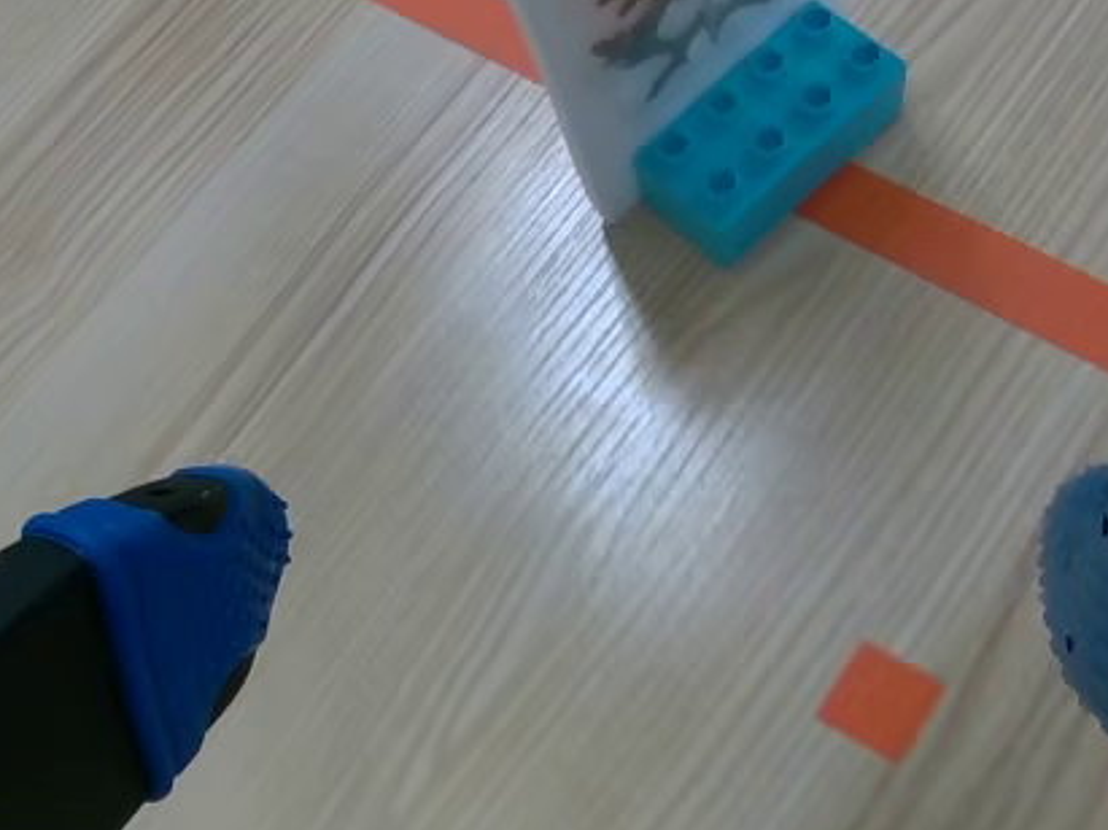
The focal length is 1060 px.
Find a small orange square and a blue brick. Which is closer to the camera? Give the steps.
Small orange square: pixel (880, 704), depth ≈ 22.5 cm
Blue brick: pixel (815, 95), depth ≈ 25.3 cm
Comparison: 22.5 < 25.3
Closer: small orange square
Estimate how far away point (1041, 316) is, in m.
0.244
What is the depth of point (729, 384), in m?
0.257
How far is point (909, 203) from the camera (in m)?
0.261
